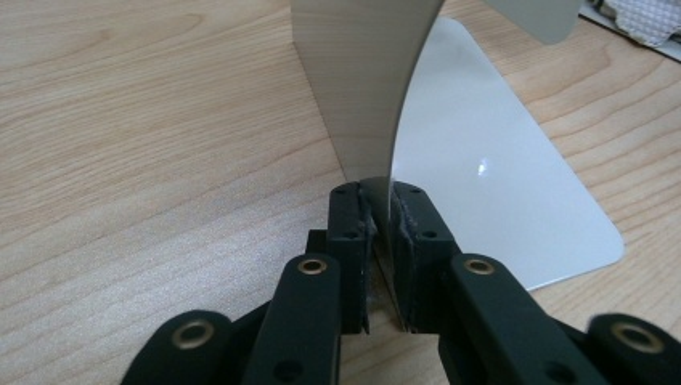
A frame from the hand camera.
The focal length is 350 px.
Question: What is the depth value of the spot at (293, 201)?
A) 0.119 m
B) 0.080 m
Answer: A

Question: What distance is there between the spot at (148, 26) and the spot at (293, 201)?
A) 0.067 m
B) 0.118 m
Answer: B

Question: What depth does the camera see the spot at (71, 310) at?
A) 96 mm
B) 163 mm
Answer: A

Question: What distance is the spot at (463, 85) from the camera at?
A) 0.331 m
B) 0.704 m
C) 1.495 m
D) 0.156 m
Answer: D

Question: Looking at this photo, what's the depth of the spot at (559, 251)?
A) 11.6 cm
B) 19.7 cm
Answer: A

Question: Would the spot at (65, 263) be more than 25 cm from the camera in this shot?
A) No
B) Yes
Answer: A

